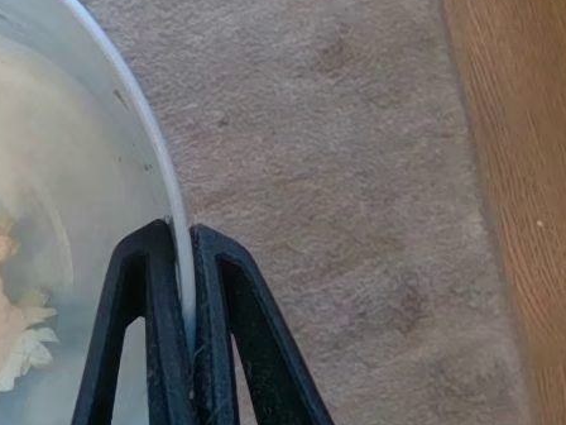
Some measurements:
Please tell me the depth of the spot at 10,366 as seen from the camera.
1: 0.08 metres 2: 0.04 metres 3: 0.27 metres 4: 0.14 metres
4
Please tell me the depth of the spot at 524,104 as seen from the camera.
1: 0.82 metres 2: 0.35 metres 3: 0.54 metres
1
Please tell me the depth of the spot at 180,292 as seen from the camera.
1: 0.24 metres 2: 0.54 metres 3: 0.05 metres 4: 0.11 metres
4
